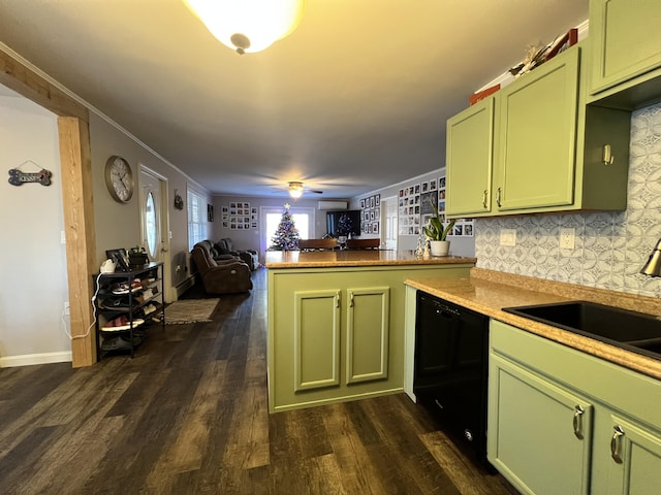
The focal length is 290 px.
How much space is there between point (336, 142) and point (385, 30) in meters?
2.05

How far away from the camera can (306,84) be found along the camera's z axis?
2131 millimetres

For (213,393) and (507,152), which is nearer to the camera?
(507,152)

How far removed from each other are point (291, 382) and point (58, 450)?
4.28ft

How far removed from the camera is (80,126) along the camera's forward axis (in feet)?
7.83

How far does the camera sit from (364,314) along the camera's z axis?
204 centimetres

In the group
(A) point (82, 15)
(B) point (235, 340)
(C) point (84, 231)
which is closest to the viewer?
(A) point (82, 15)

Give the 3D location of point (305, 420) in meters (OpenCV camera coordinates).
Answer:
(-0.16, 1.13, 1.86)

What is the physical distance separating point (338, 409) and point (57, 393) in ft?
6.78

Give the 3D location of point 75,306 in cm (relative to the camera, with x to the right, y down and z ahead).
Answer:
(-218, 51, 245)

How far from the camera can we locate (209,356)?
275 cm

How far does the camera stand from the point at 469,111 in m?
1.82

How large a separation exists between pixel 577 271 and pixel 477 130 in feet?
3.19

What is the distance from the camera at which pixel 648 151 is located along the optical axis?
123cm

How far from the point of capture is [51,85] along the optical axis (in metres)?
2.08

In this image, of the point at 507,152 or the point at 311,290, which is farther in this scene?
the point at 311,290

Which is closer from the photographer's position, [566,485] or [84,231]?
[566,485]

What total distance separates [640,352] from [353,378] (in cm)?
158

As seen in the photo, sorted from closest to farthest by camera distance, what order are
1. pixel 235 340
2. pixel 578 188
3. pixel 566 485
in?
1. pixel 566 485
2. pixel 578 188
3. pixel 235 340

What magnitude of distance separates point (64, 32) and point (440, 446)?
3129 mm

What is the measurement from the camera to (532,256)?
5.79 feet

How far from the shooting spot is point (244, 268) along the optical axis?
5.30 meters

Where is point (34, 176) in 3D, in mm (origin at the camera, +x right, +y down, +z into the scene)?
(-2500, -598, 2418)
